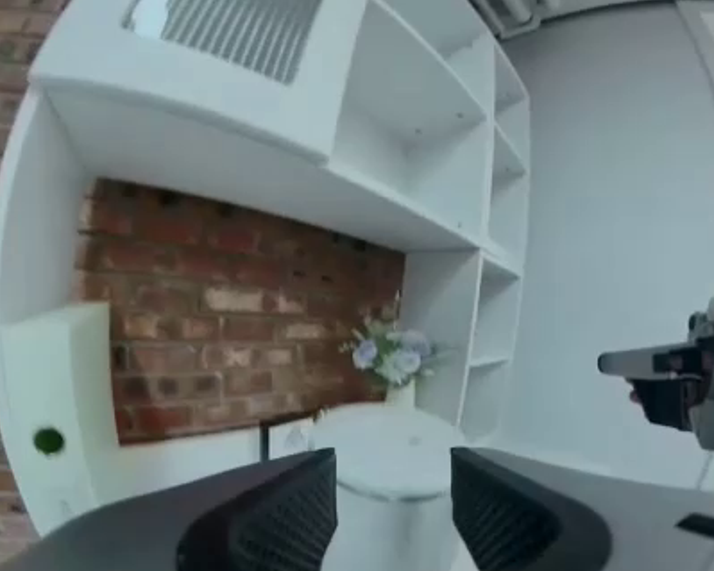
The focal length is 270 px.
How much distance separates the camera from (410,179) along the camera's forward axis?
74.2cm

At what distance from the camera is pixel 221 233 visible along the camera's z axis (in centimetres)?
53.3

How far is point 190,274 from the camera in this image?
1.644 feet

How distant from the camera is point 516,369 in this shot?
0.949 meters

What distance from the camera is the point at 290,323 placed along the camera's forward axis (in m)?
0.639

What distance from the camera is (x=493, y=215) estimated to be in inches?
32.69

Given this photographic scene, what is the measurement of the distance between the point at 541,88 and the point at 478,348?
1.317 m

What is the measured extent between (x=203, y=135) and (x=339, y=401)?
0.689m

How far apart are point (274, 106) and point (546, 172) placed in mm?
1192

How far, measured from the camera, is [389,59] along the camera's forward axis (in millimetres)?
465

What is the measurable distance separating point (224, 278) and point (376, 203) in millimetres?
349

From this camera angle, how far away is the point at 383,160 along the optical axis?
0.699 m

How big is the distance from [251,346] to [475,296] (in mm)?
510

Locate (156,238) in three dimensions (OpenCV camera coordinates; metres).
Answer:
(-0.376, -0.092, 0.459)

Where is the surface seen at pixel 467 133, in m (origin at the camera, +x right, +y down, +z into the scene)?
(0.268, -0.390, 0.605)

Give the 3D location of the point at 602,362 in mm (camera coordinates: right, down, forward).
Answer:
(265, 80, 216)

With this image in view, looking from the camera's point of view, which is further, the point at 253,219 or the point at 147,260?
the point at 253,219

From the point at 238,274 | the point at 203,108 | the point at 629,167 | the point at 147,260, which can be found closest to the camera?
the point at 203,108

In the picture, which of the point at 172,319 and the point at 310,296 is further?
the point at 310,296

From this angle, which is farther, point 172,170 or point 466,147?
point 466,147

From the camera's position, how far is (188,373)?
0.498 metres

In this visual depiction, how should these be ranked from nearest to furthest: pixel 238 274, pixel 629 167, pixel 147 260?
1. pixel 147 260
2. pixel 238 274
3. pixel 629 167

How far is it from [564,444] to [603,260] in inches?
28.57
